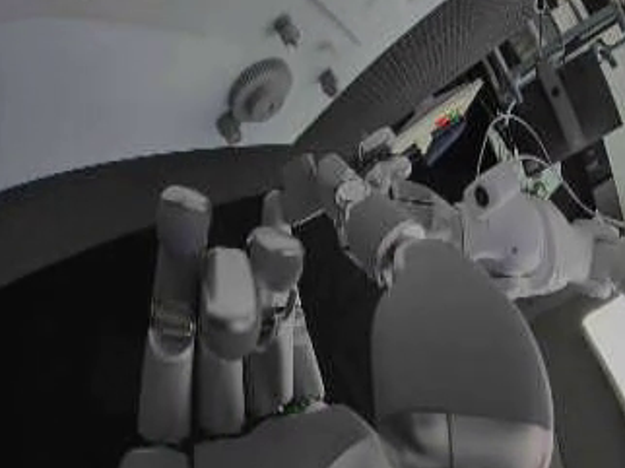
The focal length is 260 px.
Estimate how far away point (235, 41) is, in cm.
15.2
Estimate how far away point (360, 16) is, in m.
0.194
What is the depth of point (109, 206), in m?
0.203
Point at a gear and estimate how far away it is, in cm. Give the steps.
Pixel: (263, 90)
Endpoints: (235, 116), (286, 65)
Apparent size = sqrt((286 - 235)^2 + (116 - 65)^2) = 72 px
Physical size ≈ 5.7 cm
Distance from the camera = focal length * physical size / apparent size = 260 * 5.7 / 72 = 20.6 cm
